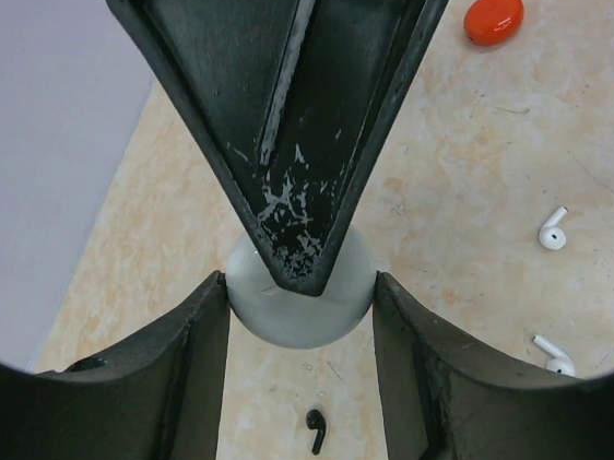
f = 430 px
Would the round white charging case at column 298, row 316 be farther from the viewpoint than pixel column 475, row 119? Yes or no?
no
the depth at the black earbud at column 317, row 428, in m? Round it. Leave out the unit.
0.33
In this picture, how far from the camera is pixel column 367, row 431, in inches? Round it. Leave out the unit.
13
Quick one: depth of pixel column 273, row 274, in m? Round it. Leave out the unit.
0.11
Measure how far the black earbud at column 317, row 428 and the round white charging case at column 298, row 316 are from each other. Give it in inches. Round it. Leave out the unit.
9
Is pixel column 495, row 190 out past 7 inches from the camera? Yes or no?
yes
